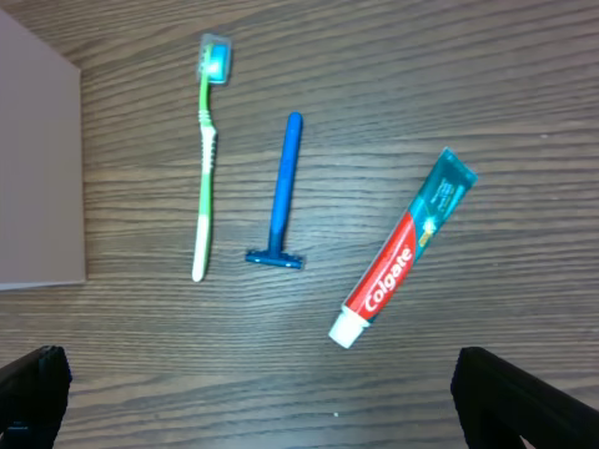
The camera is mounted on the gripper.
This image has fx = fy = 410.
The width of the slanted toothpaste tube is 2 centimeters.
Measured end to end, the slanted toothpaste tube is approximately 14 centimeters.
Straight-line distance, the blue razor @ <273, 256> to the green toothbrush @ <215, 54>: 16 centimeters.
